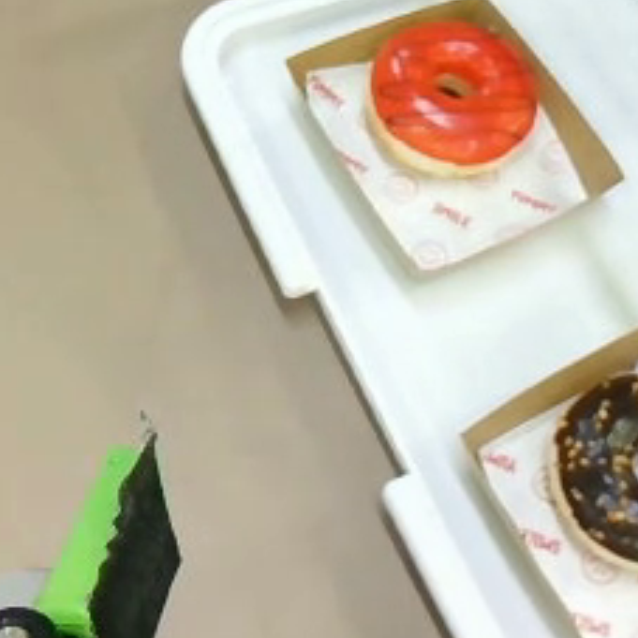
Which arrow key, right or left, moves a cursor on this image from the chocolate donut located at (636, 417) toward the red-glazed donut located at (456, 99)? Left
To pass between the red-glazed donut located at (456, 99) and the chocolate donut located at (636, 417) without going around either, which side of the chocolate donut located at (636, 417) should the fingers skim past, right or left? Left
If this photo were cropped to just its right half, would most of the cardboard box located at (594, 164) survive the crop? Yes
